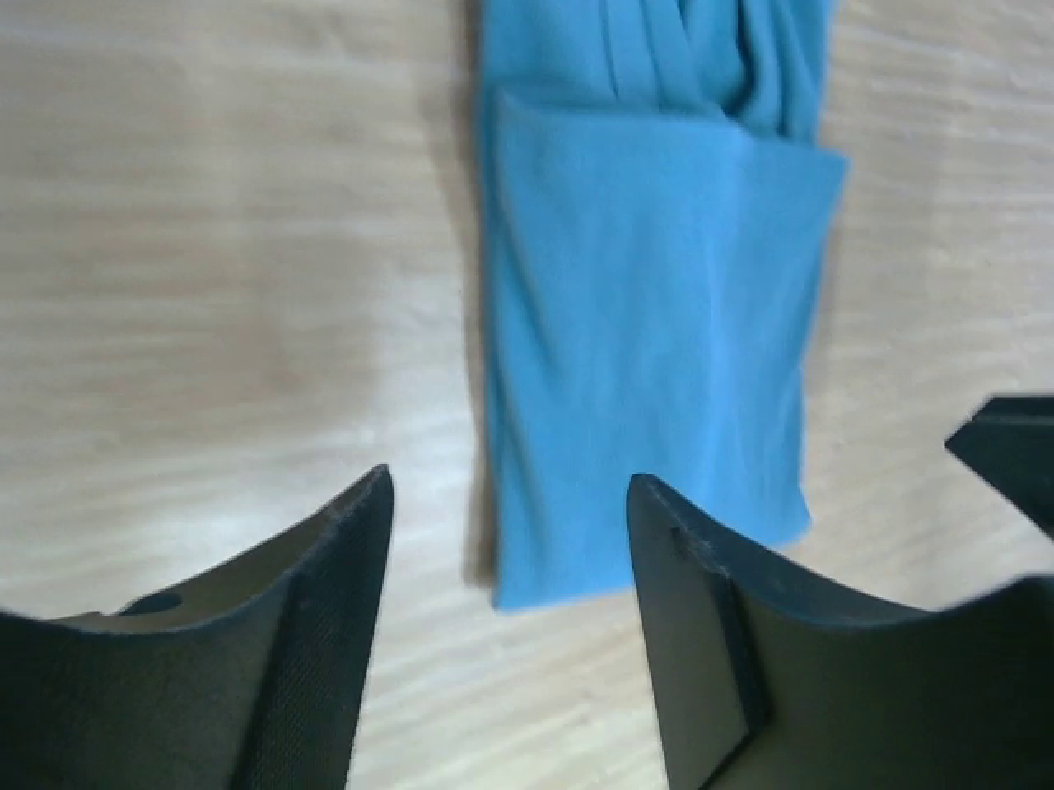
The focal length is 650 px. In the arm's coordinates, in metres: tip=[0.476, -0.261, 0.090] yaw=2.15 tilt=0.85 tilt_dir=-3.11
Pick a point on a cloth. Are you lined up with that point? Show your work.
Cloth: at (661, 190)
Going straight down, the gripper lands at: (402, 420)
Gap right in the image ≈ 0.070 m
Gap up in the image ≈ 0.072 m
Image right, in the arm's axes = (cos(yaw), sin(yaw)) = (cos(2.15), sin(2.15)) = (-0.547, 0.837)
Image up, in the arm's axes = (-sin(yaw), cos(yaw)) = (-0.837, -0.547)
Move = gap right × image right + gap up × image up = 0.070 × (-0.547, 0.837) + 0.072 × (-0.837, -0.547) = (-0.099, 0.019) m
New position = tip + move = (0.476, -0.261) + (-0.099, 0.019) = (0.377, -0.242) m
Length of the move = √((-0.099)² + 0.019²) = 0.101 m
Lined up (within 0.02 m)? 0.101 ≥ 0.02, so no
